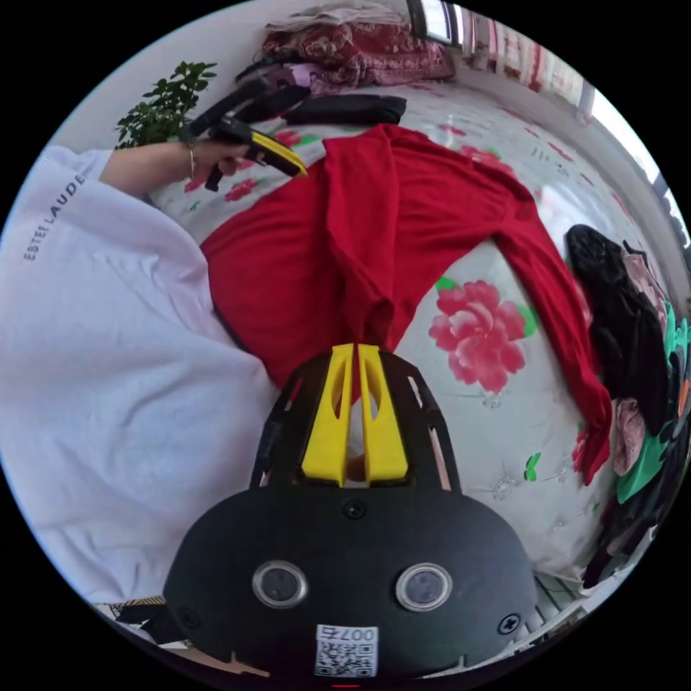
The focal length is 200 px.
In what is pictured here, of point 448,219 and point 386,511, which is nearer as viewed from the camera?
point 386,511

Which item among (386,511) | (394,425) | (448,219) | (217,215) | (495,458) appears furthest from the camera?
(217,215)

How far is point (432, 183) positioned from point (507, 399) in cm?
32.3

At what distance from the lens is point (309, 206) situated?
0.811ft

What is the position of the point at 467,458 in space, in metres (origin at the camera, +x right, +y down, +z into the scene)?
(0.127, 0.111, 0.170)

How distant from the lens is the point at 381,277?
209 mm

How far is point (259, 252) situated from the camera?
0.242 meters

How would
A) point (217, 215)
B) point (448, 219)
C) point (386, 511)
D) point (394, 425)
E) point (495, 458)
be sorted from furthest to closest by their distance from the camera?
point (217, 215)
point (448, 219)
point (495, 458)
point (394, 425)
point (386, 511)

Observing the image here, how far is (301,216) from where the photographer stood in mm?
245

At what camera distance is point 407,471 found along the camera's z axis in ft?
0.193

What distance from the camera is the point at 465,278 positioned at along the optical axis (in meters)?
0.209

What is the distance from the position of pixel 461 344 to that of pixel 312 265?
19.2cm

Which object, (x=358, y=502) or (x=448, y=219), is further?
(x=448, y=219)

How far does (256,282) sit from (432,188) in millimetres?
295

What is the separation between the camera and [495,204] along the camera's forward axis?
0.212 m

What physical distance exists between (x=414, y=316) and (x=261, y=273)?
19.5 centimetres

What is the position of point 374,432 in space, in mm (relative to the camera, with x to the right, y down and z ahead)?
(11, 29, 70)

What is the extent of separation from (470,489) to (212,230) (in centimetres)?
53.4

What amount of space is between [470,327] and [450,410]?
0.305 feet

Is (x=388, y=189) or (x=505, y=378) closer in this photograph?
(x=505, y=378)

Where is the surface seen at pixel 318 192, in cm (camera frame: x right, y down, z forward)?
(-4.2, -24.5, 25.2)

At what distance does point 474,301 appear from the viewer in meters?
0.203

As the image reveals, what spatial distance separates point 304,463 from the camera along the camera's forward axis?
6.1 centimetres
